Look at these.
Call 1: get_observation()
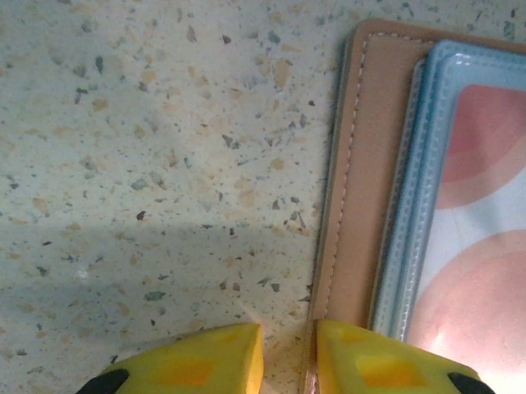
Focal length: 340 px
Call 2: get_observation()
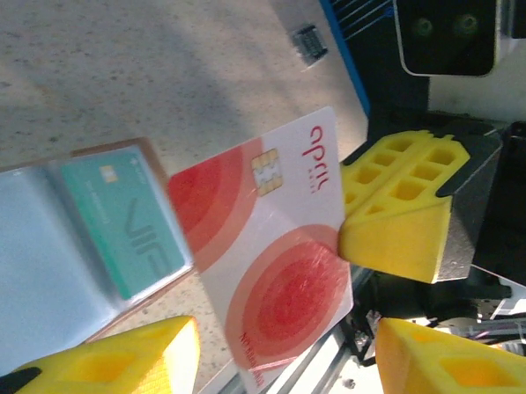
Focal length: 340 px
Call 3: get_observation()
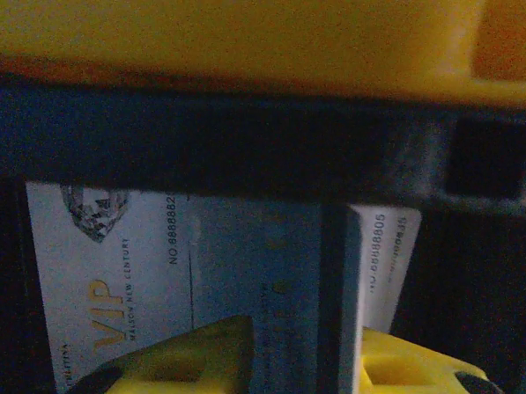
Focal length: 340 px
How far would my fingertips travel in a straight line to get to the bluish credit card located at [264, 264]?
23 mm
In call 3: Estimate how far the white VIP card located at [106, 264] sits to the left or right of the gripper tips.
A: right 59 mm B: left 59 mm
B
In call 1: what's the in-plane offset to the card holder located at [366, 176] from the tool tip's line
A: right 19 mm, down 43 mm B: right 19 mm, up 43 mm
B
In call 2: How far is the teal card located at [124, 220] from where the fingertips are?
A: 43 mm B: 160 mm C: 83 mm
B
